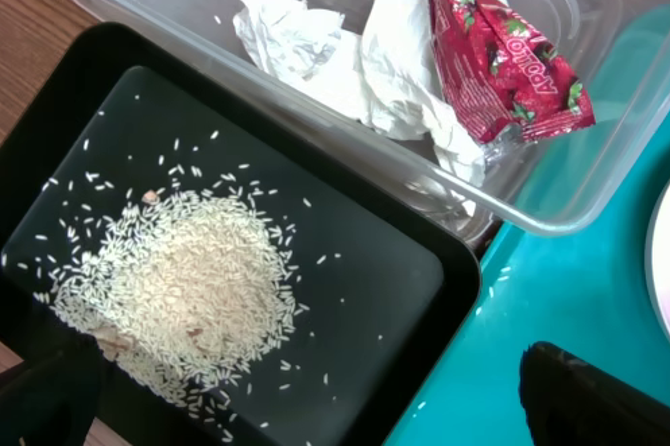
The along-axis distance from the fingertips to the red wrapper at <511, 84> works out to 14.3 cm.
With respect to the gripper tips, the lateral displacement of the red wrapper at <511, 84> is 9.5 cm right.
In the gripper frame, the red wrapper at <511, 84>'s up/down displacement from the approach line is 3.2 cm up.
From the end effector fingertips to the black tray at <111, 50> it is 25.5 cm.
